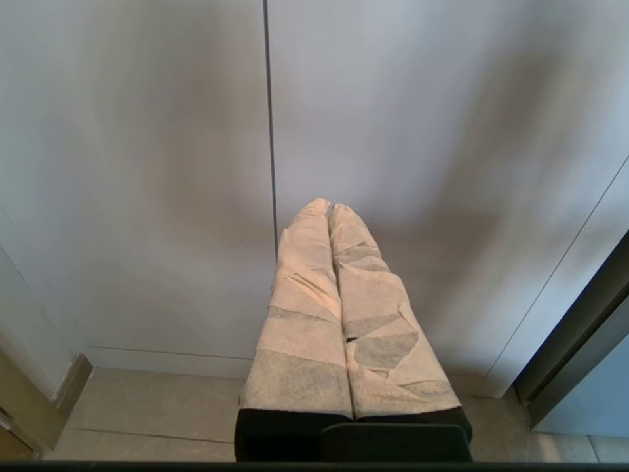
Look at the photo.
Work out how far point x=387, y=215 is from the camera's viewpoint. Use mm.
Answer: 665
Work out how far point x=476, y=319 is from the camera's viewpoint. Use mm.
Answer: 849
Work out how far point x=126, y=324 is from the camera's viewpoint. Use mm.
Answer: 907
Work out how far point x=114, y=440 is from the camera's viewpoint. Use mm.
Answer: 961
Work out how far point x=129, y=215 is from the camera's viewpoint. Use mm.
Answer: 673
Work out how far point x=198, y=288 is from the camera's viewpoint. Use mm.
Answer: 812
